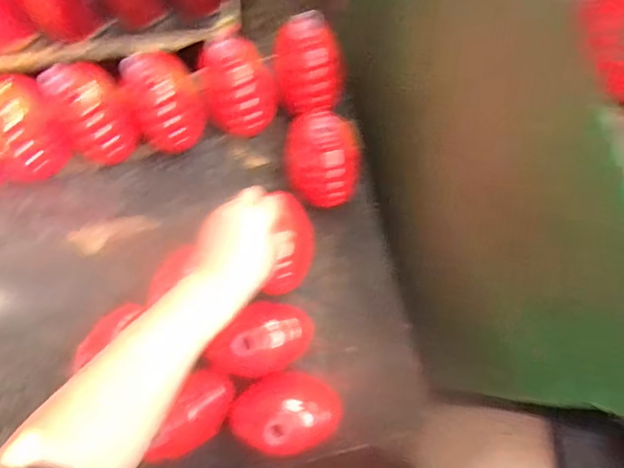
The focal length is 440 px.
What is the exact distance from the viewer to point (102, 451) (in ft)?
1.071

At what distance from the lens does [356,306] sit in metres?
0.682

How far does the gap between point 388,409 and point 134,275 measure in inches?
17.34

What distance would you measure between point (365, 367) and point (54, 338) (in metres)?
0.479

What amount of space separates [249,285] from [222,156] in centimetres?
32.6

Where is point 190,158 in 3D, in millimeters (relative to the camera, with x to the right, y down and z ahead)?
(-192, -120, 703)

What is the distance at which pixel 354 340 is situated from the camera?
67.3cm

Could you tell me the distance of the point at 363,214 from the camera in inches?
26.99

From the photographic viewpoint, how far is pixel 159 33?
0.737 metres

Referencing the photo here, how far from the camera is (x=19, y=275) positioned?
699mm

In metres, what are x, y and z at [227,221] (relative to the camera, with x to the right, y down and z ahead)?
(-0.085, -0.013, 0.448)

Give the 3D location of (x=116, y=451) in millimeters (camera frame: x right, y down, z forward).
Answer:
(-146, 163, 331)

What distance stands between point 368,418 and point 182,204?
43.3 centimetres

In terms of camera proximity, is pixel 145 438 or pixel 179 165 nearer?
pixel 145 438

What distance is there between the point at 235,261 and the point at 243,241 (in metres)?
0.023

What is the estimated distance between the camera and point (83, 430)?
0.331m

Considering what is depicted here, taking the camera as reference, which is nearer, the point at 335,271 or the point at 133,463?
the point at 133,463

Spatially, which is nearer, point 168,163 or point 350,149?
point 350,149

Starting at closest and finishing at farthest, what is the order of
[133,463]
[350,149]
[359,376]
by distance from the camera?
1. [133,463]
2. [350,149]
3. [359,376]

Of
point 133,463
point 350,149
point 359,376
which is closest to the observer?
point 133,463

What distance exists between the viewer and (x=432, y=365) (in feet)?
2.136

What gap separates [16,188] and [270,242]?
0.465 m

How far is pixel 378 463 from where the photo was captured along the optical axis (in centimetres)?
63.0
